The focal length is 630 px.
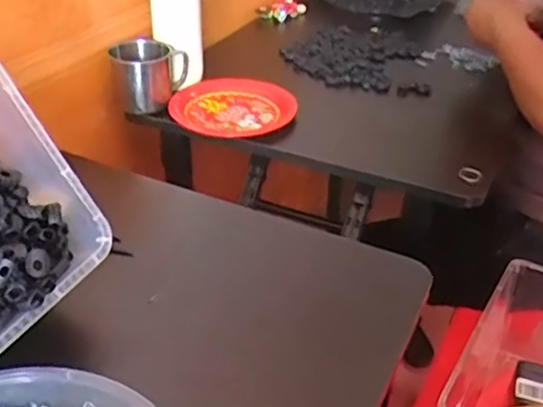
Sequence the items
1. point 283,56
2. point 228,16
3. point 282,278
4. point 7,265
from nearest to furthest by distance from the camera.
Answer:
1. point 7,265
2. point 282,278
3. point 283,56
4. point 228,16

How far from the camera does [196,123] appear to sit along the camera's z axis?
0.84m

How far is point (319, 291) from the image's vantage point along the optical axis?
2.157 feet

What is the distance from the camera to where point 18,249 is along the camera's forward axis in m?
0.47

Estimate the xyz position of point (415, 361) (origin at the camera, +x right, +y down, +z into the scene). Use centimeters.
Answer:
(34.6, 38.1, 150.5)

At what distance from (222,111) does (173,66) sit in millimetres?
94

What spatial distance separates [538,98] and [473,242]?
28.2 centimetres

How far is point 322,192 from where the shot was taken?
1.46 metres

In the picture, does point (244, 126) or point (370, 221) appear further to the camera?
point (370, 221)

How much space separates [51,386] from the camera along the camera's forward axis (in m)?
0.44

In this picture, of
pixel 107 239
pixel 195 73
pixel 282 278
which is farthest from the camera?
pixel 195 73

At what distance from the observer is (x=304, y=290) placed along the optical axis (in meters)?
0.67

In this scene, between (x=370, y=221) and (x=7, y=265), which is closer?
(x=7, y=265)

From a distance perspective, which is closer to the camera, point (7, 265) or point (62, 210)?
point (7, 265)

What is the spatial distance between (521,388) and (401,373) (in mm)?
697

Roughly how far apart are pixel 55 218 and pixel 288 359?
0.31 m

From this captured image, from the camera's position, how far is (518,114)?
823 millimetres

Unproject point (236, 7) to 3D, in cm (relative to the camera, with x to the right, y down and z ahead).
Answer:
(-7.1, -39.8, 127.9)

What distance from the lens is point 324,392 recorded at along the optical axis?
2.253ft

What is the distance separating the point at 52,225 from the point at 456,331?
2.743 ft

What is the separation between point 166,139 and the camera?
84.1cm

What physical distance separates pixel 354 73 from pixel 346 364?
463 mm

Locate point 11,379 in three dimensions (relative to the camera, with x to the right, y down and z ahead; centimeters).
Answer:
(-18.1, 12.3, 43.6)
